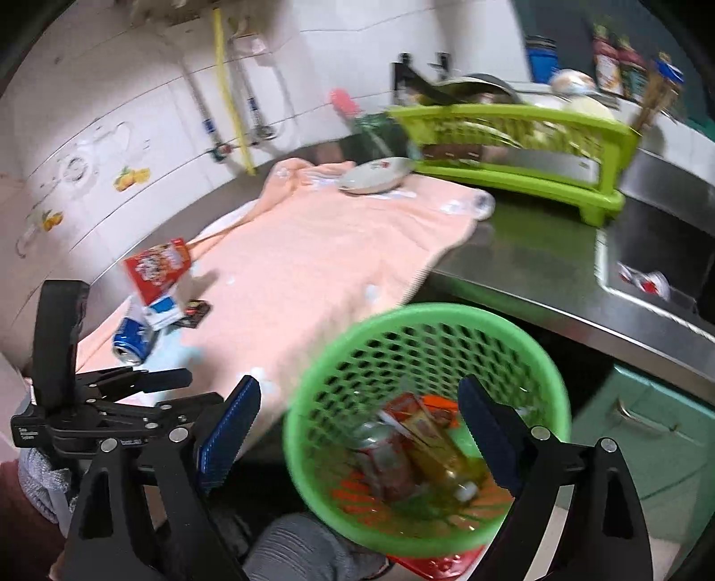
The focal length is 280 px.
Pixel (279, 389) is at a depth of 280mm.
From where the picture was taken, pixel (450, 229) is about 358mm away.
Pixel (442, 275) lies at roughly 320mm from the camera.
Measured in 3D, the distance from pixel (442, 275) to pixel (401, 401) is 182mm.
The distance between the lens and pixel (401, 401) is 367mm.
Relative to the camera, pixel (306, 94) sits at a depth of 602mm.
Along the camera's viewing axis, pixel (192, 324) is 355mm out.
